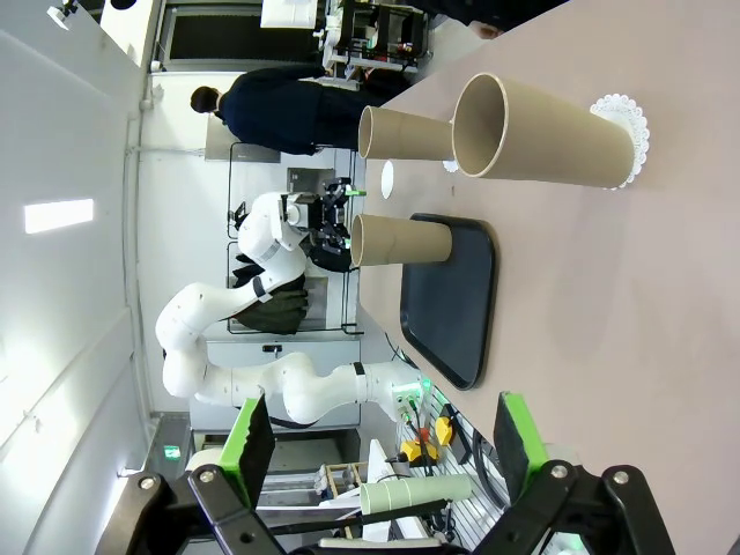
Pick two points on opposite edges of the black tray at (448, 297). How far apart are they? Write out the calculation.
True size ≈ 26.4 cm
Edge pixels: (438, 369), (457, 219)
Size in pixels = √((457 − 438)² + (369 − 219)²) = 151 px
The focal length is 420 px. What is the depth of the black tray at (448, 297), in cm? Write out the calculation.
Distance = focal length × true size / size in pixels = 420 × 26.4 / 151 = 73.4 cm
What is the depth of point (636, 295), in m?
0.33
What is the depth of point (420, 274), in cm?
83.1
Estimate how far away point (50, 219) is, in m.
2.19
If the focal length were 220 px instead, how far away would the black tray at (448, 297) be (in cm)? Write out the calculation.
Distance = focal length × true size / size in pixels = 220 × 26.4 / 151 = 38.5 cm
